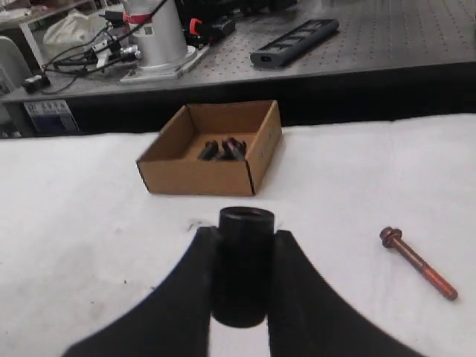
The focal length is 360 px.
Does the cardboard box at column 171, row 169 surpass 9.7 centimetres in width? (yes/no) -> Yes
